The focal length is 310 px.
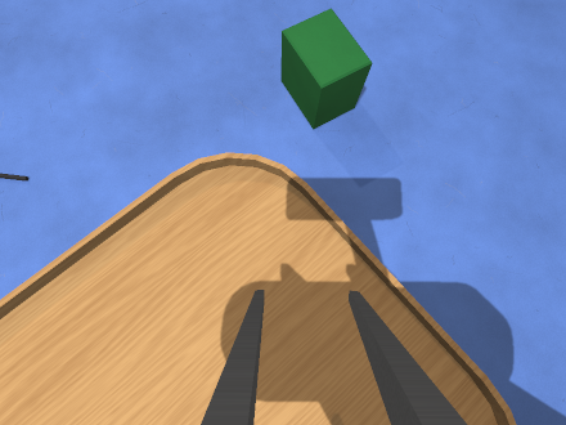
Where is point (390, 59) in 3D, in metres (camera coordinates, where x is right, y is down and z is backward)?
(0.080, -0.114, -0.236)

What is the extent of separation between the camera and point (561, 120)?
0.224m

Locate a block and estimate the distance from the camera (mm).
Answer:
(323,67), 179 mm

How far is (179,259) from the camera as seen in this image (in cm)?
19.1

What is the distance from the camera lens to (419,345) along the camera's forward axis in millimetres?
180

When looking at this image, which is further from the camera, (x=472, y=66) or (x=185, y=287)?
(x=472, y=66)

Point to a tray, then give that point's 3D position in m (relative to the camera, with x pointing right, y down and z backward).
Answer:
(173, 321), at (-0.064, 0.063, -0.182)

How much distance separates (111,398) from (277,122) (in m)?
0.194

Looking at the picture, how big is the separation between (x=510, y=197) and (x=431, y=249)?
6.7 centimetres

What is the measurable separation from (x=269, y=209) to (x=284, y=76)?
0.306 feet

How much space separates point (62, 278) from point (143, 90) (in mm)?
136

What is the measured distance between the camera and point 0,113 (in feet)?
0.721

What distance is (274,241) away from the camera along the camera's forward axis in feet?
0.640

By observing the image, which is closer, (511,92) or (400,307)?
(400,307)

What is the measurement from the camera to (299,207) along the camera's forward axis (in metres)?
0.201

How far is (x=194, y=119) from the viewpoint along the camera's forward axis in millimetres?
221

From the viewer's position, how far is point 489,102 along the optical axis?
22.8 centimetres

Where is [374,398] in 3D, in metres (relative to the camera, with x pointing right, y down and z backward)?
(0.051, 0.104, -0.172)

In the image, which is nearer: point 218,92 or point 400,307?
point 400,307
